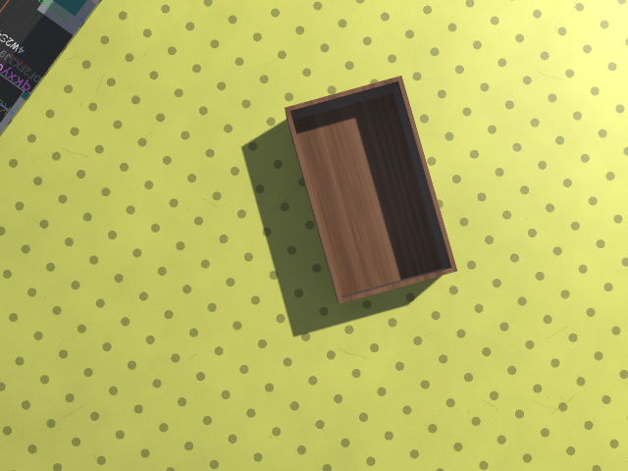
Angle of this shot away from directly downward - 3°
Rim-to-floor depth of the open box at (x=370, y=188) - 1.0 inches
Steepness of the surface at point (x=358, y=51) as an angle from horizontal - 0°
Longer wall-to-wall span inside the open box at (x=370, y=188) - 3.9 inches
